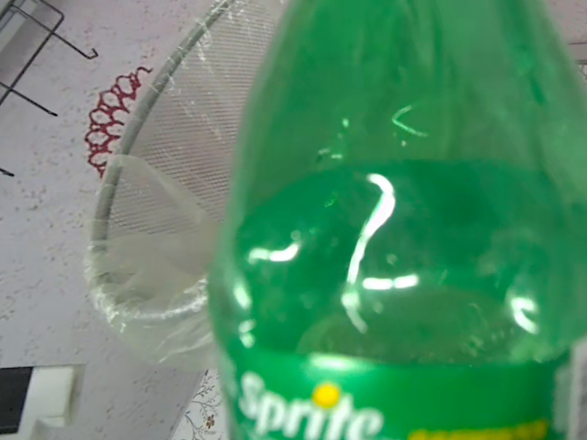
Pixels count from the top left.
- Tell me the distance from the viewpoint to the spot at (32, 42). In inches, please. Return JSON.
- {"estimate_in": 23.4}
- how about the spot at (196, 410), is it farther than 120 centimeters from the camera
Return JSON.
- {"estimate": false}
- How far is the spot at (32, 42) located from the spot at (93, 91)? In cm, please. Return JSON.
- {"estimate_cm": 7.8}
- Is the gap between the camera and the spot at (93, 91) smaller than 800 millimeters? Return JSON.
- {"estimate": true}
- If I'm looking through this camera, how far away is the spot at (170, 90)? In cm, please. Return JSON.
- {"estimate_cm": 42.4}
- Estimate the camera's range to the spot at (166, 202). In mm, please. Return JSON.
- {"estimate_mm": 407}
